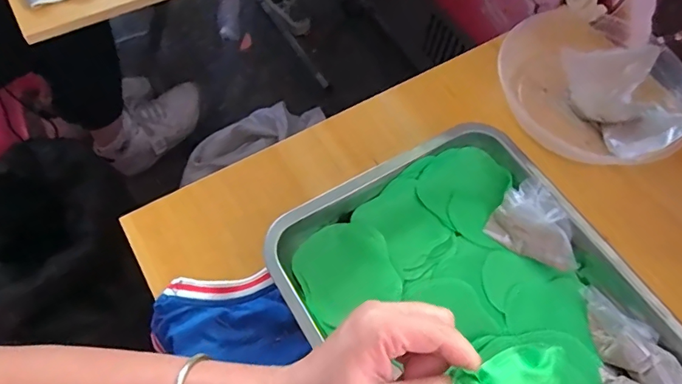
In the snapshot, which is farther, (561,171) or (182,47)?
(182,47)

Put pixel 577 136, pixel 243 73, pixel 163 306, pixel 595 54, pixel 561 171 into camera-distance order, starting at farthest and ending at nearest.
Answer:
pixel 243 73 → pixel 561 171 → pixel 577 136 → pixel 595 54 → pixel 163 306

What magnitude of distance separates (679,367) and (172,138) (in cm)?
88.9

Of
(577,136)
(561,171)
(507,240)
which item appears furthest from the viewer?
(561,171)

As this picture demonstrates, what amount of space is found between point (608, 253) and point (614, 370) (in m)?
0.100

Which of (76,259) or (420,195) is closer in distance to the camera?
(420,195)

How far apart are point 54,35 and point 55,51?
329mm

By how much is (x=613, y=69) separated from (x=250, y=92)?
946 millimetres

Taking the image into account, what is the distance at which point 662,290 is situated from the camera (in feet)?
1.806

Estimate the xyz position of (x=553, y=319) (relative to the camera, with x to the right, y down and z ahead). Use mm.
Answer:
(187, 112, 410)

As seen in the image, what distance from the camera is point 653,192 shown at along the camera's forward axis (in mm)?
565

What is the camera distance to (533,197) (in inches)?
17.24

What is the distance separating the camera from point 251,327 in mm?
398

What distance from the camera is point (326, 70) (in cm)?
126.2

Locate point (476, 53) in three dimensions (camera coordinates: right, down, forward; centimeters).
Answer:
(16.9, -17.2, 58.0)

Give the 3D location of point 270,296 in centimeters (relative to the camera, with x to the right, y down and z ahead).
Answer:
(-6.2, 9.2, 40.9)

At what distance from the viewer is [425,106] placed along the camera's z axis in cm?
54.4

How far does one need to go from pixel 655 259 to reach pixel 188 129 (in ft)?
2.724

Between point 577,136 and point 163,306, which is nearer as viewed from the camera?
point 163,306

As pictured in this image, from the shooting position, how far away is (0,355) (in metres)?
0.299

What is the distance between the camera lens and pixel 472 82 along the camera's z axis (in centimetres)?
56.6

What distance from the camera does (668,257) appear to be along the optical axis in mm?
550

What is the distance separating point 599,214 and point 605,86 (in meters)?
0.178
